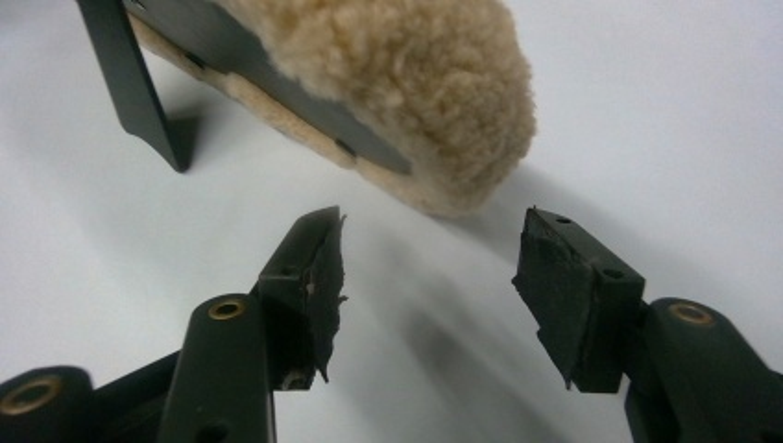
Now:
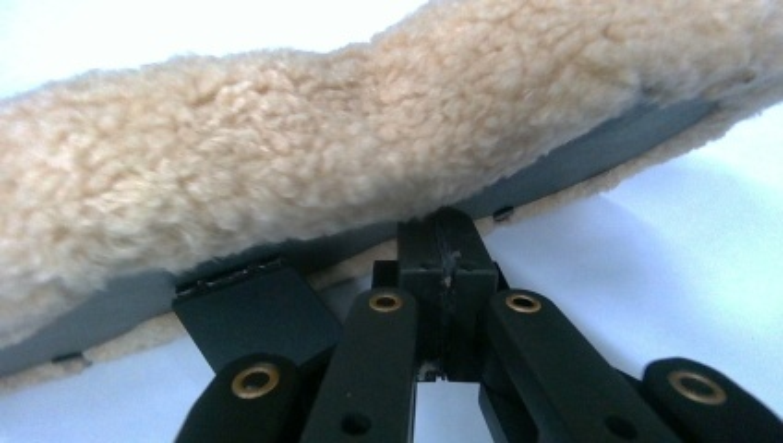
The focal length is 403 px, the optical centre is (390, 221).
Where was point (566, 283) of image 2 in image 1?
hidden
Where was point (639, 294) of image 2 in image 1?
[562, 100]
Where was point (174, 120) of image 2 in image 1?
out of view
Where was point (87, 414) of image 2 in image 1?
[73, 192]
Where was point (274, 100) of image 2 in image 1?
out of view
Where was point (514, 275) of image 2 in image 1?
hidden
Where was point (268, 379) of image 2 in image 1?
on the gripper
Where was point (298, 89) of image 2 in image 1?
out of view
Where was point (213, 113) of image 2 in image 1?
out of view
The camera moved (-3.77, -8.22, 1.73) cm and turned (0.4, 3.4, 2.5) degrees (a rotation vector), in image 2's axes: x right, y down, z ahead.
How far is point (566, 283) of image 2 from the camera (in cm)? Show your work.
Same point in image 1: hidden, so can't triangulate
Depth by eye: about 16.3 cm
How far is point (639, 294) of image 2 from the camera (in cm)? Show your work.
Same point in image 1: (562, 100)
Lens distortion: small
Corrected for the turn = (562, 100) rotated by (-0.4, -3.4, -2.5) degrees = (529, 99)
Disparity in y = 99 - 294 = -195 px
Pixels from centre = 99 - 221 = -122 px
Depth = (focal length * move down - pixels from centre * move ahead) / disparity = (403 * (-8.22) - (-122) * 1.73) / (-195) = (-3312.66 - (-211.06)) / (-195) = -3101.6 / (-195) = 15.9 cm
